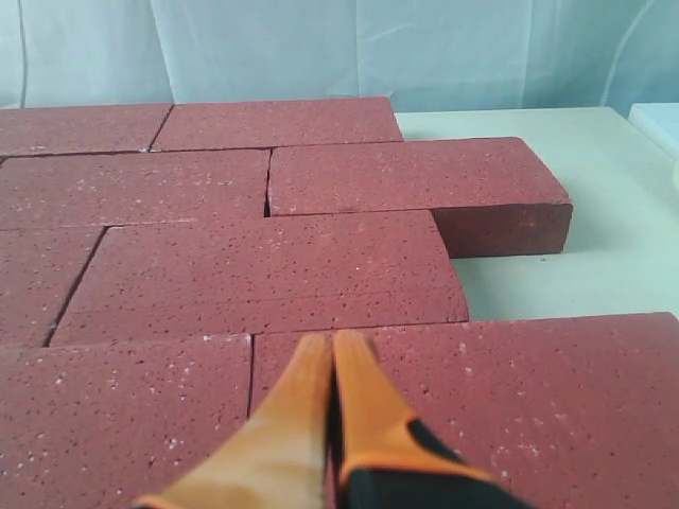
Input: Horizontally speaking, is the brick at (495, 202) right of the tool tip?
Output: yes
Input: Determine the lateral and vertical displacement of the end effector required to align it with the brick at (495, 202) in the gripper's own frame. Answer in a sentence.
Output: The in-plane displacement from the gripper axis to the brick at (495, 202) amounts to 0.124 metres right and 0.046 metres down.
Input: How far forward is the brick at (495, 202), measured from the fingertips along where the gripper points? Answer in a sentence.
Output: Ignoring sideways offset, the brick at (495, 202) is ahead of the fingertips along the approach axis by 0.279 metres.
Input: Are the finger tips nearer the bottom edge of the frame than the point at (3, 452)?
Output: No.
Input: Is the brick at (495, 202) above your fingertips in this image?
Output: Yes.
